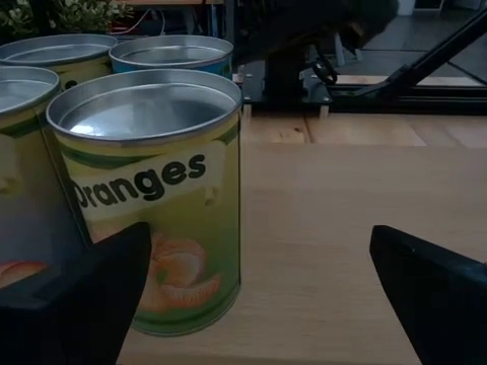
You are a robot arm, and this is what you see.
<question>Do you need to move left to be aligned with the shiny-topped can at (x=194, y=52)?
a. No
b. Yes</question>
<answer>b</answer>
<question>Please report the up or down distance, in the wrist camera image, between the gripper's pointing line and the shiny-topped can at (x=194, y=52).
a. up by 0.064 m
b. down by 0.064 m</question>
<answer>a</answer>
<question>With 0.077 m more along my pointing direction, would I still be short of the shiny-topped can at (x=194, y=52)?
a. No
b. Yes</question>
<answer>b</answer>
